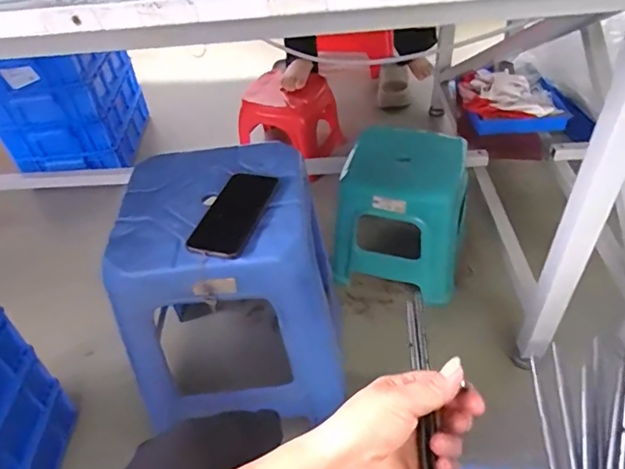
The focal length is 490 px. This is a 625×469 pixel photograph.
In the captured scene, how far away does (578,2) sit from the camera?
18.91 inches

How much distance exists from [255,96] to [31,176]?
652mm

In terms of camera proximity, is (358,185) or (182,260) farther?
(358,185)

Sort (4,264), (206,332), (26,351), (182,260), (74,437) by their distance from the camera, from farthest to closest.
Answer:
(4,264)
(206,332)
(74,437)
(26,351)
(182,260)

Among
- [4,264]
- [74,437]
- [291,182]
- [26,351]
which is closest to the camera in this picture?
[291,182]

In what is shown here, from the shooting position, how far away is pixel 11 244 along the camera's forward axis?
4.955 ft

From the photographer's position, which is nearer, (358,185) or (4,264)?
(358,185)

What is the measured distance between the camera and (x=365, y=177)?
99.0 cm

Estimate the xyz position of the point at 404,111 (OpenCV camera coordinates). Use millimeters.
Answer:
(311, -416, 1646)

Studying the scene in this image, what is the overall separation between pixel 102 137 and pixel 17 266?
0.534 m

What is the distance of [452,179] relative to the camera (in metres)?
0.959

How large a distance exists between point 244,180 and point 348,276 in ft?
1.517

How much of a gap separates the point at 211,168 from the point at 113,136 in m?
0.773

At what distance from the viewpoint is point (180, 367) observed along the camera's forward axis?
110.8 centimetres

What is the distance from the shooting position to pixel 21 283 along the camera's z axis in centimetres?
159.2

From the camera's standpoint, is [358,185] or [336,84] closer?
[358,185]

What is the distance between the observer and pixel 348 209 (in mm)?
1001

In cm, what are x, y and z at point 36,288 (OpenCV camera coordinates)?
(-90.5, 17.5, 161.2)

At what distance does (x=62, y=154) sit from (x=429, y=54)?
119.7 cm

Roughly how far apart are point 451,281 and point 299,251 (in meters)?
0.557

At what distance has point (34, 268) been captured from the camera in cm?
157.3

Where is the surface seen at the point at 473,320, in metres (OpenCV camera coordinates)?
(0.344, 0.182, 1.044)

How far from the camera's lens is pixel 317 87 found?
137.9cm
